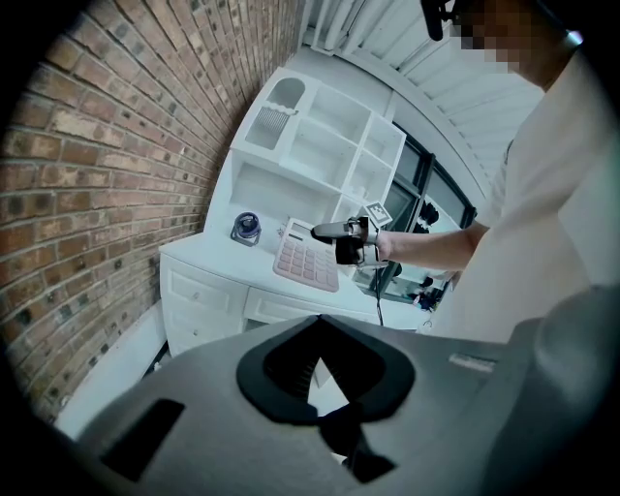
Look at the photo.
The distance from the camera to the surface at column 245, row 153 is 69.6 centimetres.
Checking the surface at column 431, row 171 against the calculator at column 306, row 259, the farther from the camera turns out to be the surface at column 431, row 171.
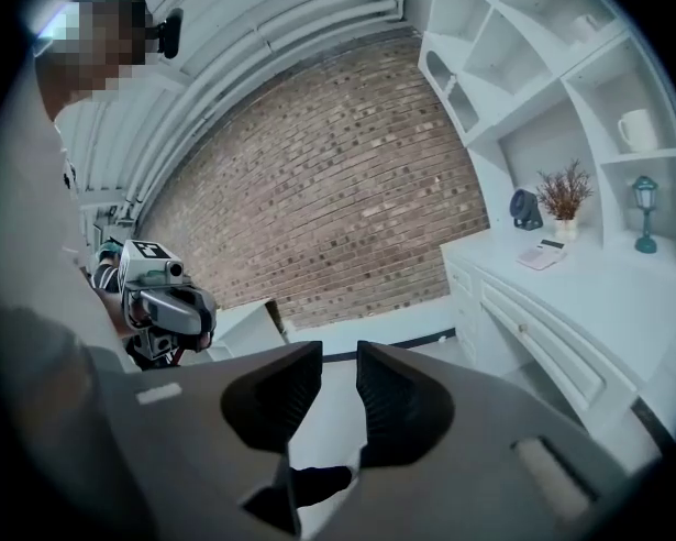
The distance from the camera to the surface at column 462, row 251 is 68.1 centimetres.
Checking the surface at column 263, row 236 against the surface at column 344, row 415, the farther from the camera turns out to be the surface at column 263, row 236.
